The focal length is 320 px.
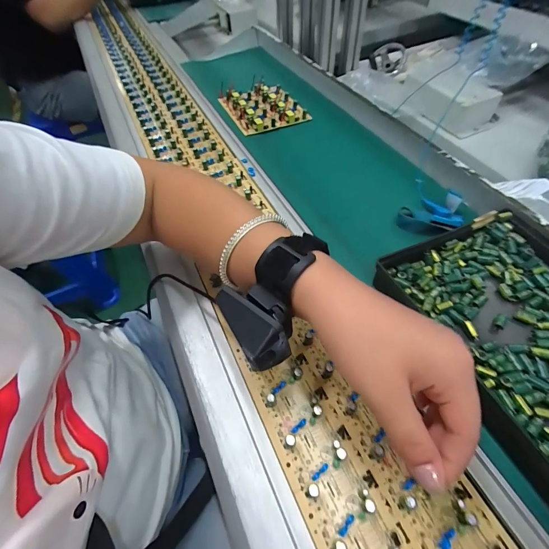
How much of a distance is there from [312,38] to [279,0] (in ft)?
0.549

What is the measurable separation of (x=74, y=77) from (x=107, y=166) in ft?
3.946

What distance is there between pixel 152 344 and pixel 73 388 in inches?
6.54

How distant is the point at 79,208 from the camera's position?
0.756 ft

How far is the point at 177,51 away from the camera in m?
0.821

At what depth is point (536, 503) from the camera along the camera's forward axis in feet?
0.722

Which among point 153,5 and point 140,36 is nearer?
point 140,36

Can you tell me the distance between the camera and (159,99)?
62.6 cm

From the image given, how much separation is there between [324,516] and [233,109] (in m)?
0.571

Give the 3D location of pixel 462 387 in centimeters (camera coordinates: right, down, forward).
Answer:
(10.0, 6.0, 16.8)

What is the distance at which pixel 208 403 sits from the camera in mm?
263

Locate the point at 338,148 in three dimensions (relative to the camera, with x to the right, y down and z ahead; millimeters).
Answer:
(95, -188, 471)

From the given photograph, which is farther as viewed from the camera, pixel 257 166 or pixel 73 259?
pixel 73 259

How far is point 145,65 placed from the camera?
2.434 feet

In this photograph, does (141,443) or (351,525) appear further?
(141,443)

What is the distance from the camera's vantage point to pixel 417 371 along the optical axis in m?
0.174

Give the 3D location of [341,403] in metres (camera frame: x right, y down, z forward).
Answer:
(0.057, 0.110, 0.269)

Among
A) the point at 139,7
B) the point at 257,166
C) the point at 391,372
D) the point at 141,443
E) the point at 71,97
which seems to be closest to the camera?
the point at 391,372

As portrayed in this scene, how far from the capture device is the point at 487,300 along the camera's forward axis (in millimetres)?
297

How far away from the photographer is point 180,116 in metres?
0.583

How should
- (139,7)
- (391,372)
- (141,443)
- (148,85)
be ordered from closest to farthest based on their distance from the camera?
(391,372) → (141,443) → (148,85) → (139,7)

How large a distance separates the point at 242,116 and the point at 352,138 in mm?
191

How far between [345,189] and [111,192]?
33.5 cm
